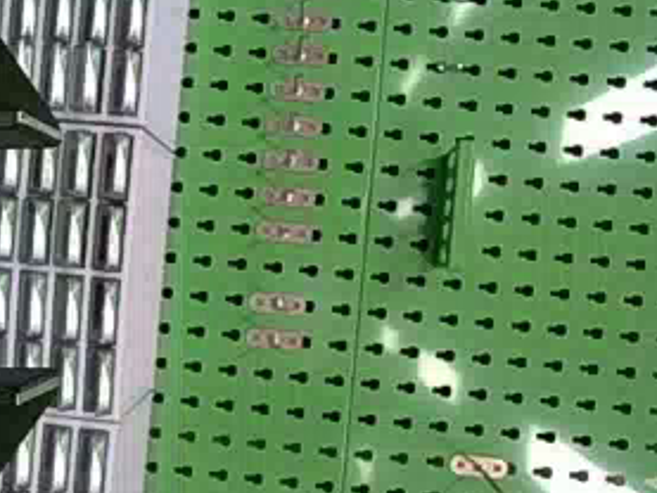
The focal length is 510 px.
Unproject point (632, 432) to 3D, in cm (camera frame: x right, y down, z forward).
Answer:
(41.8, 25.9, 74.3)

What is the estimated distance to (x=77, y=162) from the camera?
1.776 ft

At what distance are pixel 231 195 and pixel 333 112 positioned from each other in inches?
7.27

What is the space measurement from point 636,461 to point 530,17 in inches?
25.03

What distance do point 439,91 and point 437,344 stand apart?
0.355 metres

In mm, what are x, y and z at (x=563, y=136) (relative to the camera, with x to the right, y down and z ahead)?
(323, -153, 747)

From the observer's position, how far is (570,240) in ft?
2.442

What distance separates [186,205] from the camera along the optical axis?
0.712 meters

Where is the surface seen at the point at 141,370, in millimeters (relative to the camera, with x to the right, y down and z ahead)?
(-243, 161, 638)

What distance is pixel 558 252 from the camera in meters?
0.743

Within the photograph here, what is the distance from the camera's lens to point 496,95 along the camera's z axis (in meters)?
0.743

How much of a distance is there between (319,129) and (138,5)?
0.917ft

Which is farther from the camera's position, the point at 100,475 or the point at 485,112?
the point at 485,112

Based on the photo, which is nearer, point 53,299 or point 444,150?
point 53,299

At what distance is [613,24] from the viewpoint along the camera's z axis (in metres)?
0.755

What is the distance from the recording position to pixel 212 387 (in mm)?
708

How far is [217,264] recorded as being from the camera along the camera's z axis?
713mm

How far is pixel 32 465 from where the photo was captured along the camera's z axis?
0.533 metres

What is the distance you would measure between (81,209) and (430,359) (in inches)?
19.46

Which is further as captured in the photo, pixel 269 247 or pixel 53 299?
pixel 269 247

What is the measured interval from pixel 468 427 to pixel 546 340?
16.5 centimetres
